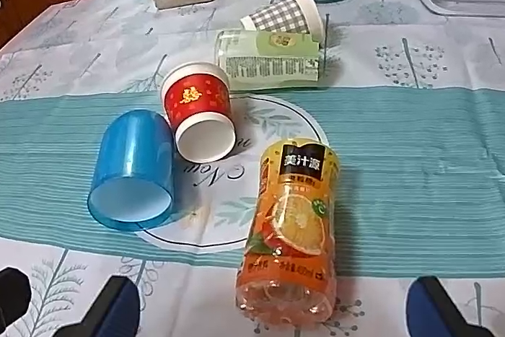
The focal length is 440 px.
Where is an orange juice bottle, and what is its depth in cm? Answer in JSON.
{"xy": [285, 284], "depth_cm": 24.5}
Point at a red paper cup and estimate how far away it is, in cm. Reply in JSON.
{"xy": [197, 102], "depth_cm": 38.2}
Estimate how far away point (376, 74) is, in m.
0.47
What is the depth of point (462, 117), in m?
0.41
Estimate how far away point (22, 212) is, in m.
0.40
